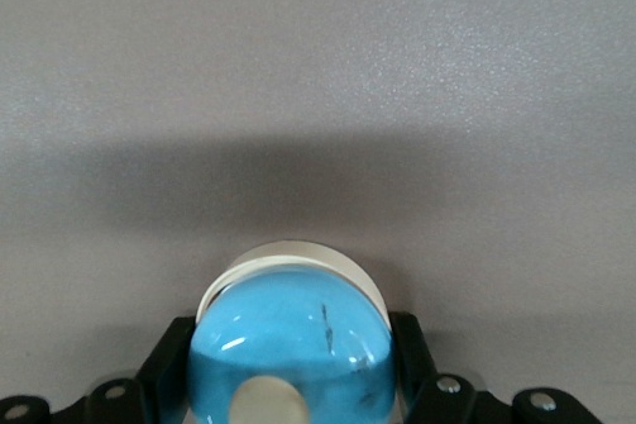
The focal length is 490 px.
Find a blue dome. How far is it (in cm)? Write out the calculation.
Location: (300, 327)
Endpoints: (189, 363), (392, 363)
Span in pixels = 392 − 189 = 203 px
True span ≈ 5.4 cm
Depth = focal length × true span / span in pixels = 490 × 5.4 / 203 = 13.0 cm
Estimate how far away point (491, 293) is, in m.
0.149
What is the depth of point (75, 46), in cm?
15.4
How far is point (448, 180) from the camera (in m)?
0.148
